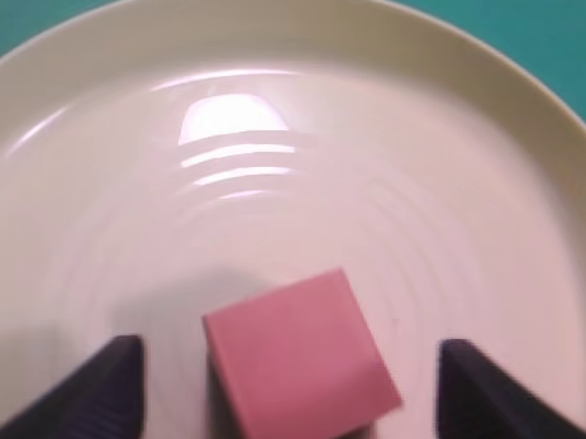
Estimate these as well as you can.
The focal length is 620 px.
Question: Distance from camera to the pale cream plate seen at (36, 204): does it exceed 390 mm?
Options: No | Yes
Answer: No

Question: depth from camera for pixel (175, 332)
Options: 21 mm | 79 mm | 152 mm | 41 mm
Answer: 152 mm

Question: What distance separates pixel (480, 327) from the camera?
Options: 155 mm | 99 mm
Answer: 155 mm

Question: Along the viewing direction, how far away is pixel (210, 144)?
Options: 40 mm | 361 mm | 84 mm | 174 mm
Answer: 174 mm

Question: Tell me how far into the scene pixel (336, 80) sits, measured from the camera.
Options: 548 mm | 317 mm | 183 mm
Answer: 183 mm

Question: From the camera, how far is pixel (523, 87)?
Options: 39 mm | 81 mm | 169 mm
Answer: 169 mm

